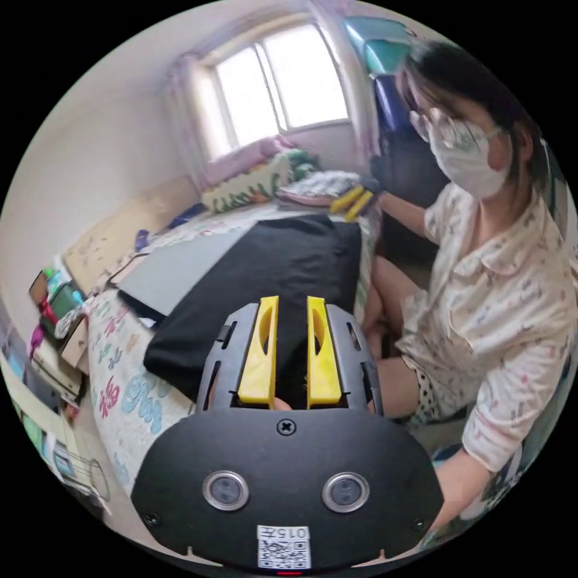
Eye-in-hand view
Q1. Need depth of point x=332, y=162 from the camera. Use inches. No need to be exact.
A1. The depth is 55 inches.

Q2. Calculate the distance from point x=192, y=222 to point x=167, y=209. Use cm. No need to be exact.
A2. Looks like 114 centimeters.

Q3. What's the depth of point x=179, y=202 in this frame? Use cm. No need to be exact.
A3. Estimated at 213 centimeters.

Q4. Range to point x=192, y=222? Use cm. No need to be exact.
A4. It's 151 centimeters away.

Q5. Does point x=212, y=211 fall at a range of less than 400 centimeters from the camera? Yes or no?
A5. Yes

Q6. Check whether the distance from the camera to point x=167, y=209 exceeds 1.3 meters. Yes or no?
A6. Yes

